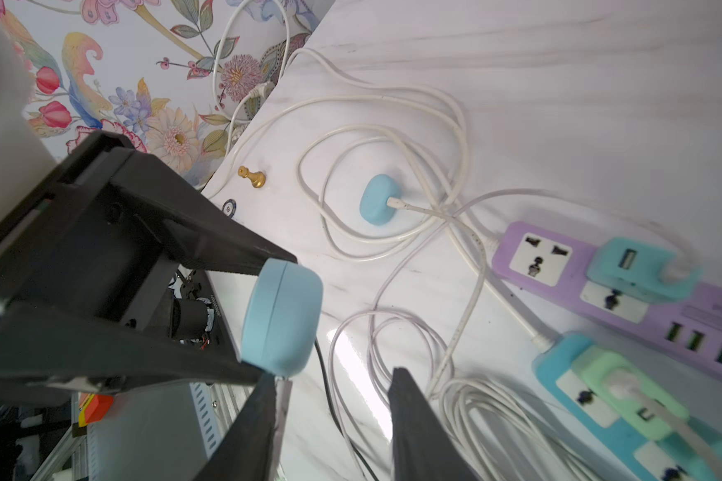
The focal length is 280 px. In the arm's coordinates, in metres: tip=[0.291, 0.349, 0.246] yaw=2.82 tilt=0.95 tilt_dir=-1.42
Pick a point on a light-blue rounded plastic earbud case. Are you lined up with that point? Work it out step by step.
Light-blue rounded plastic earbud case: pixel (284, 308)
Where the gripper would land if lowered vertically: (441, 362)
Gap right in the image ~ -0.005 m
Gap up in the image ~ 0.025 m
Image right, in the arm's axes = (cos(yaw), sin(yaw)) = (cos(2.82), sin(2.82)) = (-0.949, 0.316)
Image up, in the arm's axes = (-sin(yaw), cos(yaw)) = (-0.316, -0.949)
Move = gap right * image right + gap up * image up = -0.005 * (-0.949, 0.316) + 0.025 * (-0.316, -0.949) = (-0.003, -0.025) m
Goal = tip + move = (0.291, 0.349) + (-0.003, -0.025) = (0.288, 0.324) m
Length of the move = sqrt((-0.003)**2 + (-0.025)**2) = 0.025 m
Lined up (within 0.02 m)? 0.025 >= 0.02, so no
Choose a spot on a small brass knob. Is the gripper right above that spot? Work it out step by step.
Small brass knob: pixel (257, 177)
Where the gripper would land if lowered vertically: (441, 362)
Gap right in the image ~ -0.279 m
Gap up in the image ~ 0.272 m
Image right, in the arm's axes = (cos(yaw), sin(yaw)) = (cos(2.82), sin(2.82)) = (-0.949, 0.316)
Image up, in the arm's axes = (-sin(yaw), cos(yaw)) = (-0.316, -0.949)
Move = gap right * image right + gap up * image up = -0.279 * (-0.949, 0.316) + 0.272 * (-0.316, -0.949) = (0.179, -0.346) m
Goal = tip + move = (0.291, 0.349) + (0.179, -0.346) = (0.470, 0.003) m
Length of the move = sqrt(0.179**2 + (-0.346)**2) = 0.390 m
Lined up (within 0.02 m)? 0.390 >= 0.02, so no
